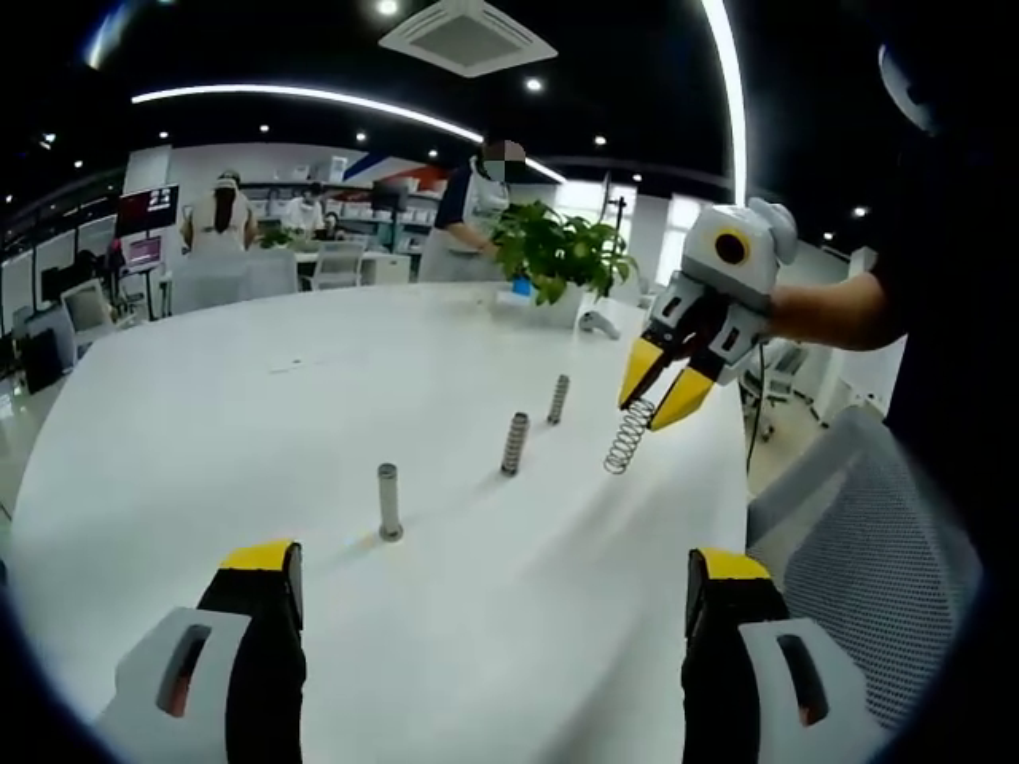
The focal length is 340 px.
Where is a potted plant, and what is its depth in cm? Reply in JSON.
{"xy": [559, 245], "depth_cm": 77.4}
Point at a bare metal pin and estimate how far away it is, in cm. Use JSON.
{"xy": [389, 502], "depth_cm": 19.0}
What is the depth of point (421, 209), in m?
4.528
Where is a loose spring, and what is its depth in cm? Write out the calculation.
Location: (632, 438)
Opposite edges: (612, 474), (645, 399)
Size in pixels = √((645 - 612)² + (474 - 399)²) = 82 px
Real size ≈ 5.0 cm
Distance = focal length · real size / size in pixels = 340 · 5.0 / 82 = 20.7 cm
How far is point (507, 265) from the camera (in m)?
0.868
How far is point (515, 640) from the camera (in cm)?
14.9
